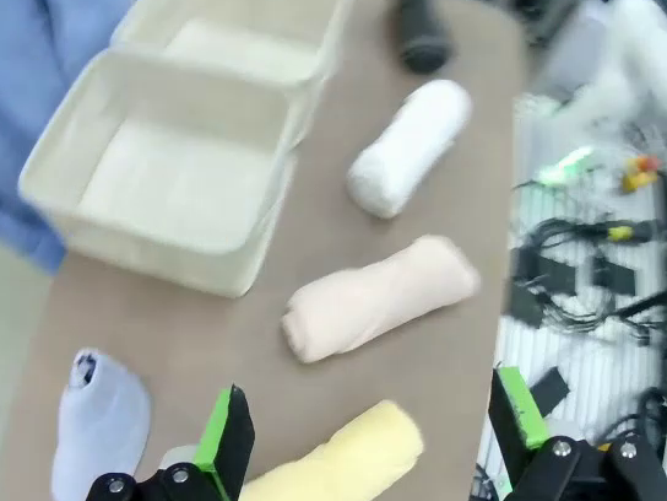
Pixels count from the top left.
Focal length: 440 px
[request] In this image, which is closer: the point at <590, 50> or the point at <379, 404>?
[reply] The point at <379, 404> is the nearer one.
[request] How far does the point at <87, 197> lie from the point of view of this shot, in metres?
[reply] I'd estimate 0.541 m.
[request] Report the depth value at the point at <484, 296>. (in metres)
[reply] The camera is 0.594 m from the point at <484, 296>.
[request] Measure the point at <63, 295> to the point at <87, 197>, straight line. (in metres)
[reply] Roughly 0.138 m in a straight line.
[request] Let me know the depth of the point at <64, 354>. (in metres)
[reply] I'd estimate 0.475 m.
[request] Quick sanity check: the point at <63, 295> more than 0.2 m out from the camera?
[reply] yes
